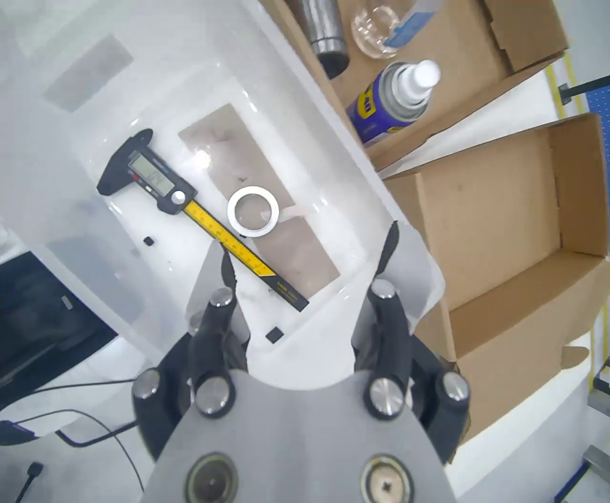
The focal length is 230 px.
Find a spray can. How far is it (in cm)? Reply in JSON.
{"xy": [397, 98], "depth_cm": 15.3}
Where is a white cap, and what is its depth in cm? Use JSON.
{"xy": [416, 83], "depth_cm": 14.0}
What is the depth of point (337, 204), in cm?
25.6
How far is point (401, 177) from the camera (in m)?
0.214
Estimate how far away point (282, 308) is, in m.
0.257
